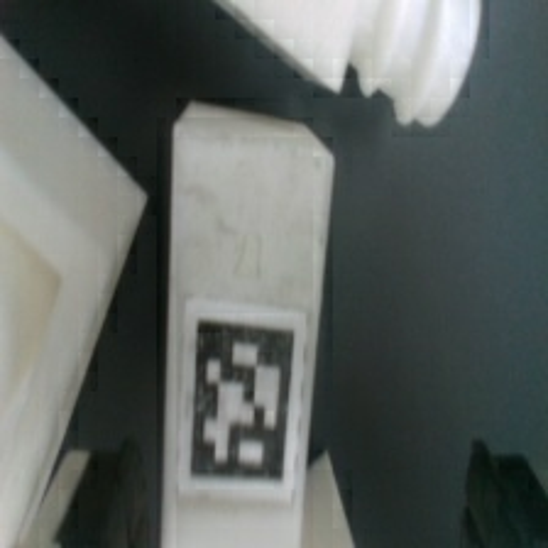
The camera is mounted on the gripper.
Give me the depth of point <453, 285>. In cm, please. That's 11.5 centimeters.
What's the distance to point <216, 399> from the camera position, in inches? About 3.2 inches from the camera.
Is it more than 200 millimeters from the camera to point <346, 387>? No.
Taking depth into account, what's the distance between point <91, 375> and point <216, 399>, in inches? About 1.8 inches.
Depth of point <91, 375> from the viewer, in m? 0.106 meters.
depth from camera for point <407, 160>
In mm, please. Roughly 107 millimeters from the viewpoint.
